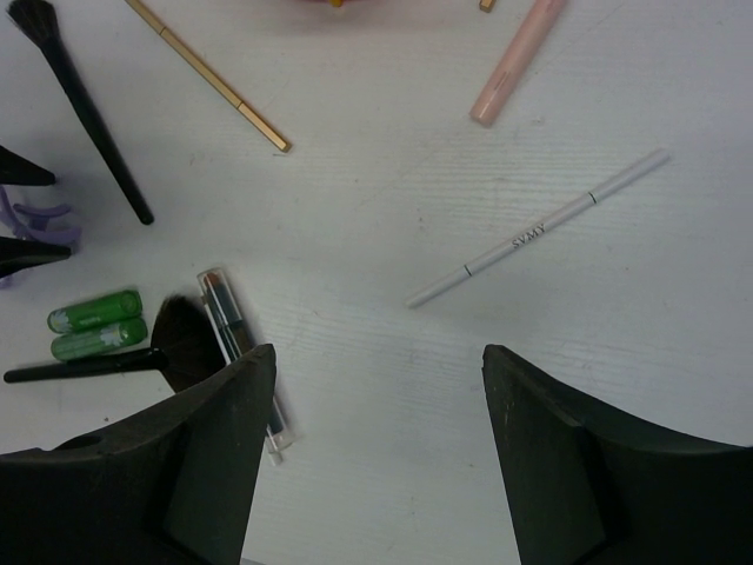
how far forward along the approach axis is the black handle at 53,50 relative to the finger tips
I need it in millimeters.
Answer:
242 mm
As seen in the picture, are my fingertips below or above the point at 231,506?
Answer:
above
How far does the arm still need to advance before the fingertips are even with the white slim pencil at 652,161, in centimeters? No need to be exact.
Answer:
12 cm
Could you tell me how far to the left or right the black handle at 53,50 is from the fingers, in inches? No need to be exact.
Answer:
left: 9 in
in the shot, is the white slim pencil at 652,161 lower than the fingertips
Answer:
no
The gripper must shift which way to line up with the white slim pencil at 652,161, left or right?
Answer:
right
